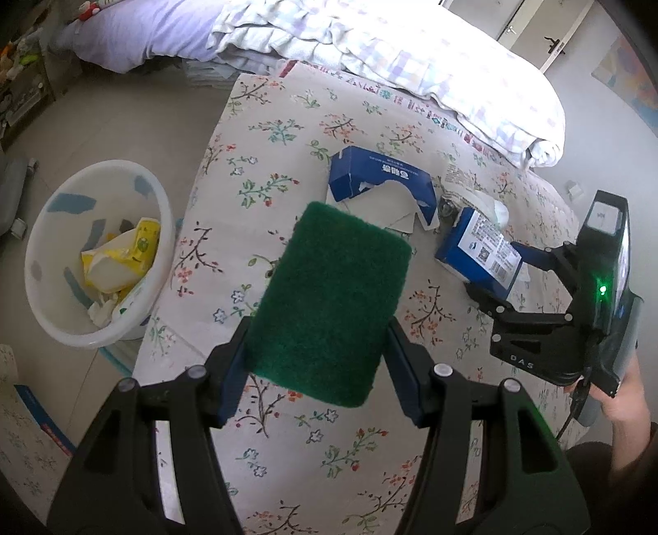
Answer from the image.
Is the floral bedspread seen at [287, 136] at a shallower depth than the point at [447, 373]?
No.

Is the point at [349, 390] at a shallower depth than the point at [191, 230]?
Yes.

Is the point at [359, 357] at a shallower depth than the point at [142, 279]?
Yes.

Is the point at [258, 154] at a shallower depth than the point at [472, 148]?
Yes.

